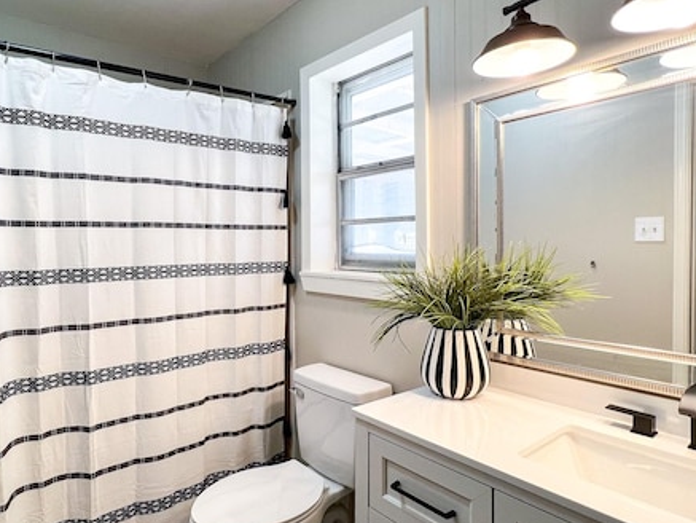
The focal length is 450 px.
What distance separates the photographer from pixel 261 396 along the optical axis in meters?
2.12

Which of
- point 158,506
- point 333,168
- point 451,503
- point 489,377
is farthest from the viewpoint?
point 333,168

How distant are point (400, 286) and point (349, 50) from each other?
1.04 meters

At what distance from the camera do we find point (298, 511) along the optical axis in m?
1.47

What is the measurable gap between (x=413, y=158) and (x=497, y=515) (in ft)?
4.20

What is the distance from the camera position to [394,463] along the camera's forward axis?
1.17 metres

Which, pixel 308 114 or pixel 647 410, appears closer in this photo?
pixel 647 410

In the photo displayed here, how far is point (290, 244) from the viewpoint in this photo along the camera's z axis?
222 cm

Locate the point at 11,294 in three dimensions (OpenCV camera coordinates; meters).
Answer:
(-1.14, 0.11, 1.42)

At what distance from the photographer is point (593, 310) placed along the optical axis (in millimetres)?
1275

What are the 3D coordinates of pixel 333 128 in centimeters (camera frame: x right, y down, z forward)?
(-8, -65, 216)

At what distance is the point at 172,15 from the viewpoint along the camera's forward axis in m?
2.20

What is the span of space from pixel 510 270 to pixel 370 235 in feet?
2.57

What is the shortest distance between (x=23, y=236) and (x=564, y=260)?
1720mm

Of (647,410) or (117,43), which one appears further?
(117,43)

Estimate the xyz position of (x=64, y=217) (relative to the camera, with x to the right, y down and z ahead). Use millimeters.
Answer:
(-1030, -160, 1526)

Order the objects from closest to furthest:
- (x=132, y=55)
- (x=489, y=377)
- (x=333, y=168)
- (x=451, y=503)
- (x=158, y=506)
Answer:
(x=451, y=503), (x=489, y=377), (x=158, y=506), (x=333, y=168), (x=132, y=55)

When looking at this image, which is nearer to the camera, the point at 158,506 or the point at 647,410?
the point at 647,410

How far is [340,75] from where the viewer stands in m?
2.03

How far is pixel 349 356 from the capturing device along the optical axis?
1911 millimetres

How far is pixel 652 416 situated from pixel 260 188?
1.63 meters

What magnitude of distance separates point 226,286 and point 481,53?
4.40 feet

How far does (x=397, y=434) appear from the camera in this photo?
1143 mm
